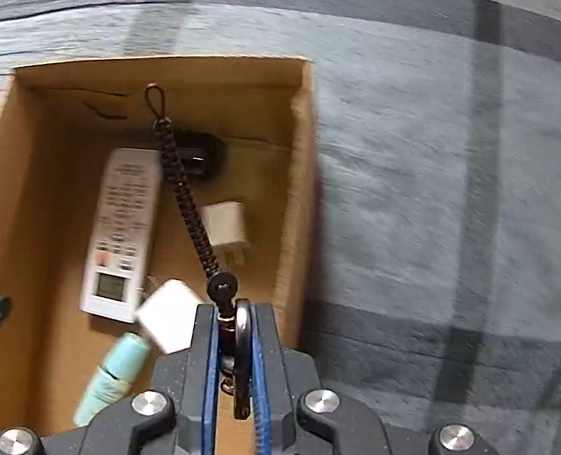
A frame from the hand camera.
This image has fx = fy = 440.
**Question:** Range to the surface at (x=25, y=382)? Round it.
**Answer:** 12 in.

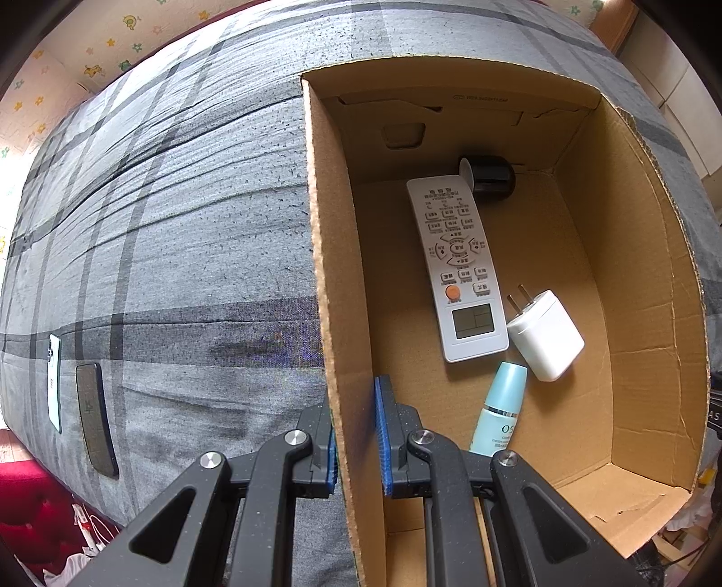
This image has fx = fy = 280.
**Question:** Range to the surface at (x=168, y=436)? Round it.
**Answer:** 8 in.

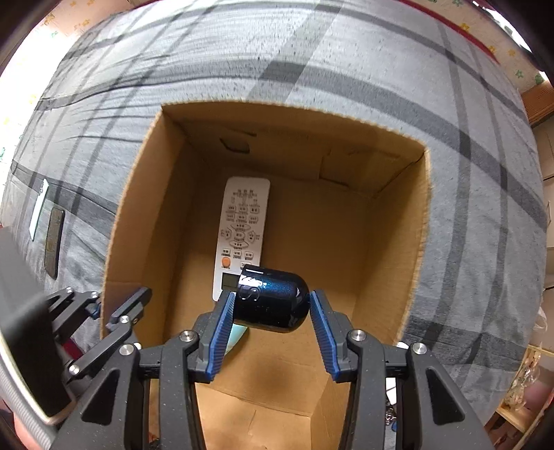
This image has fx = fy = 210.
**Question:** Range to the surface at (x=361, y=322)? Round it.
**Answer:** 7 in.

